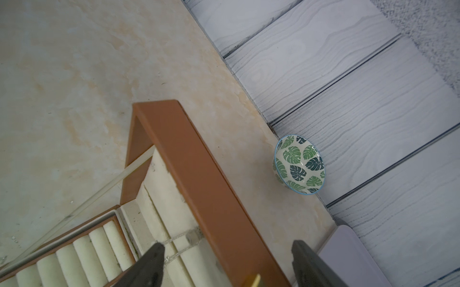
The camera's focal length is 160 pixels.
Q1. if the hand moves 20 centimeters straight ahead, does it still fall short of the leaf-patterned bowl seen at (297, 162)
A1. yep

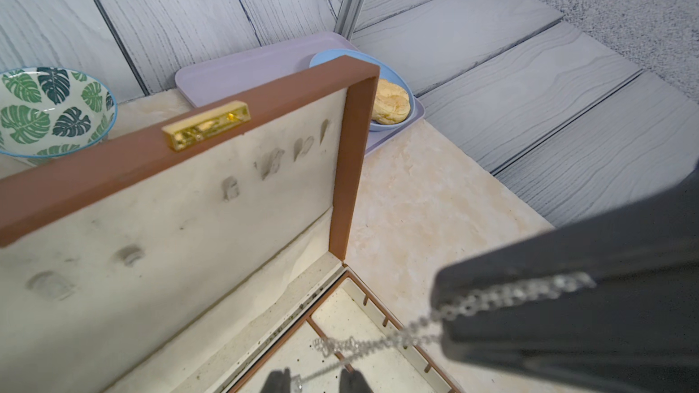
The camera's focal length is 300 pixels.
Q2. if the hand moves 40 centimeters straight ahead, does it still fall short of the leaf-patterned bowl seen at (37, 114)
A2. nope

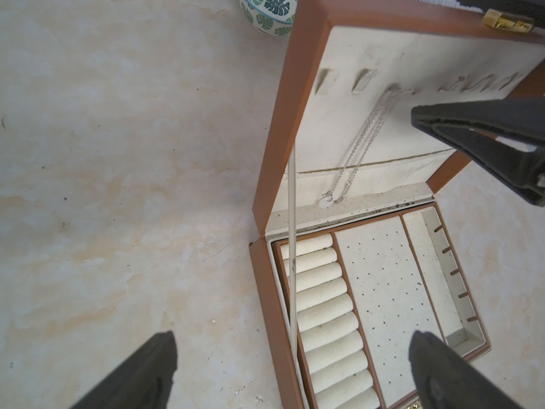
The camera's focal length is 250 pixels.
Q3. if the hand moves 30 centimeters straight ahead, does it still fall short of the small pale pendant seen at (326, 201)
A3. nope

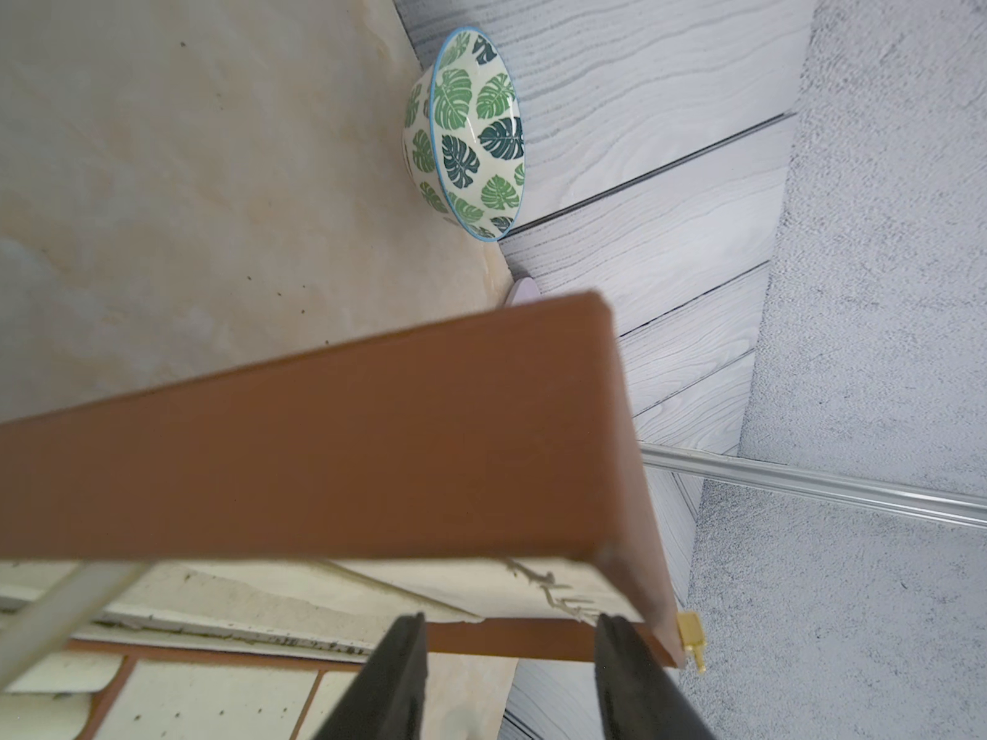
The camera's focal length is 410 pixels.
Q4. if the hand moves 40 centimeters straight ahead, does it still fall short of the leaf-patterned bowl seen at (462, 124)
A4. nope

